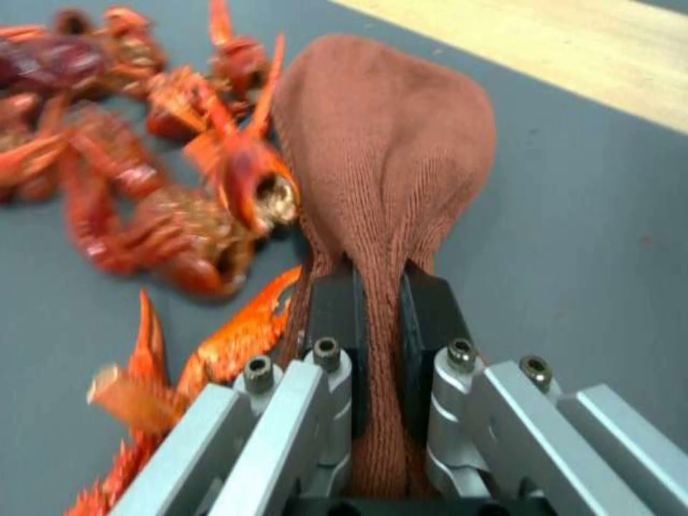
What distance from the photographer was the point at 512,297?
0.153 m

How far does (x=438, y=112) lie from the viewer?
0.153m

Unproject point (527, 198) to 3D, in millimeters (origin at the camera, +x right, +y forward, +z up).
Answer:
(101, 192, 25)

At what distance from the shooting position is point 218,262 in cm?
13.3

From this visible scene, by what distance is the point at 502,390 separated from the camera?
71 millimetres

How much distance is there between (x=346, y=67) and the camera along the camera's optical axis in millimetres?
156

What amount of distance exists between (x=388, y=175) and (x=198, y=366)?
0.084m

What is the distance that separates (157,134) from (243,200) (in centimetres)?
7.7

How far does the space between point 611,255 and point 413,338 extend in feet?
0.457

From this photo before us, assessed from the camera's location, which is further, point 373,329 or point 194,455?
point 373,329

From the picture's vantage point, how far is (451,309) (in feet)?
0.331

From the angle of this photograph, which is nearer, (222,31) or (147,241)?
(147,241)

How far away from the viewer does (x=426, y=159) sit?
13.5 cm

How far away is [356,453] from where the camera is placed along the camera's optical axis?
0.330ft

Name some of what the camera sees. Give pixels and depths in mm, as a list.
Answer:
- soft towel (388, 165): 136 mm

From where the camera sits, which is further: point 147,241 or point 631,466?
point 147,241

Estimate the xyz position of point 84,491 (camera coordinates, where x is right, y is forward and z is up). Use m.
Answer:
(-0.075, 0.100, -0.050)

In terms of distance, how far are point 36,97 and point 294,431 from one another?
212mm
